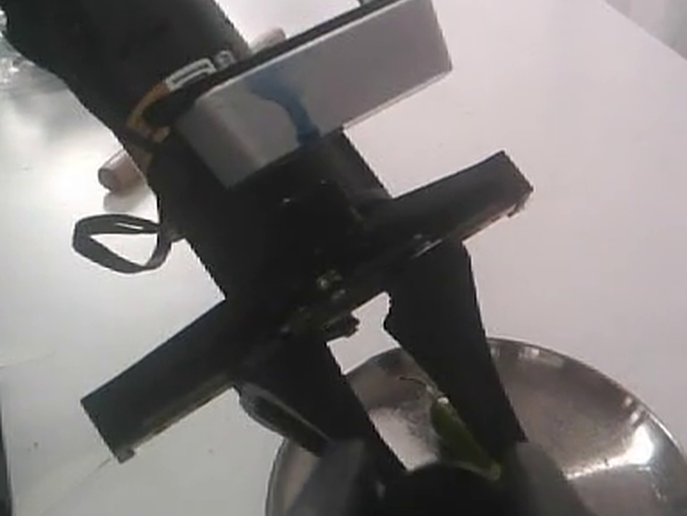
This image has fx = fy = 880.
Q1. In this picture, how far from the camera is the point at x=491, y=38?
A. 173.0 centimeters
B. 104.6 centimeters
A1. B. 104.6 centimeters

Q2. The point at x=534, y=338 or the point at x=513, y=8: which one is farther away from the camera?
A. the point at x=513, y=8
B. the point at x=534, y=338
A2. A. the point at x=513, y=8

Q3. Check whether the point at x=461, y=159 lies at a greater depth than the point at x=600, y=263.
A. Yes
B. No
A3. A. Yes

Q4. Find the real distance, not the image one, between the point at x=213, y=365 and the point at x=587, y=402.
A. 71.1 centimeters
B. 37.8 centimeters
C. 20.1 centimeters
A4. B. 37.8 centimeters

